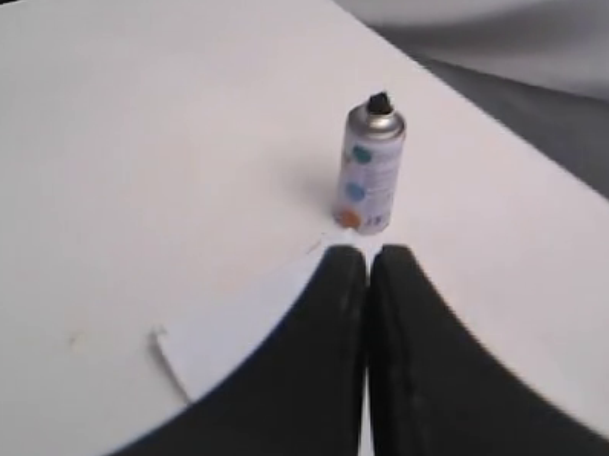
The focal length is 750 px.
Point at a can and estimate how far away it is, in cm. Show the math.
Location: (374, 127)
Endpoints: (342, 158), (398, 166)
Span in the image = √((398 - 342)² + (166 - 158)²) = 57 px
True span ≈ 5.5 cm
Distance = focal length × true span / span in the image = 750 × 5.5 / 57 = 72.4 cm
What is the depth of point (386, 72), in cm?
101.2
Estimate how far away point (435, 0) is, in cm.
129.8
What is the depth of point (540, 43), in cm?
118.9
